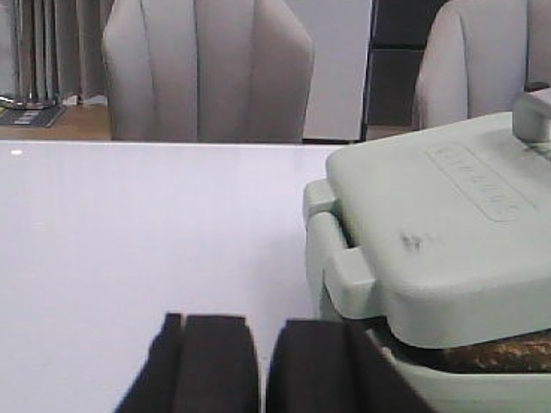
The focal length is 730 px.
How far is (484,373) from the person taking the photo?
1.195ft

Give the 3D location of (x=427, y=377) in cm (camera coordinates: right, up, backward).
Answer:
(7.4, -8.4, -36.1)

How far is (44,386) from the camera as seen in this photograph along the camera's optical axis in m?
0.435

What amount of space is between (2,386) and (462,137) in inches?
13.71

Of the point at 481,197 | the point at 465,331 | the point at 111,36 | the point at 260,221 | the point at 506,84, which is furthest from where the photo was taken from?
the point at 111,36

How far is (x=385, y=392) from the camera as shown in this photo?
0.091 metres

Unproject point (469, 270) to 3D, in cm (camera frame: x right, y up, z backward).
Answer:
(9.5, -3.1, -35.8)

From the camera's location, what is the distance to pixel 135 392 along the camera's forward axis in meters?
0.092

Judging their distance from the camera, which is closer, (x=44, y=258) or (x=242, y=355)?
(x=242, y=355)

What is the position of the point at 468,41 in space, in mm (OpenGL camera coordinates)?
(361, 311, -1376)

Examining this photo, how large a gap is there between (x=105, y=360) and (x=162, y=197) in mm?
290

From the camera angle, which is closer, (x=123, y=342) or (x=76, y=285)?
(x=123, y=342)

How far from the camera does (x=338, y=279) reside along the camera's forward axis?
0.398 meters

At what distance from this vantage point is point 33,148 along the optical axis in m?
0.864

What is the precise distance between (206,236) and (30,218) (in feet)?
0.542

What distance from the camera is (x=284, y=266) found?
1.965ft

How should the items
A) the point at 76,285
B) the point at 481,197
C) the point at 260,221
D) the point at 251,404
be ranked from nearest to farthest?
1. the point at 251,404
2. the point at 481,197
3. the point at 76,285
4. the point at 260,221

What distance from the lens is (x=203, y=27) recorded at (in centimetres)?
173.4

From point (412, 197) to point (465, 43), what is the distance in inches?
39.72

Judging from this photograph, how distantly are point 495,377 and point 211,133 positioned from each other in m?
1.480

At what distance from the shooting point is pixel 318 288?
467 millimetres

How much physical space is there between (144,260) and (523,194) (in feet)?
1.021
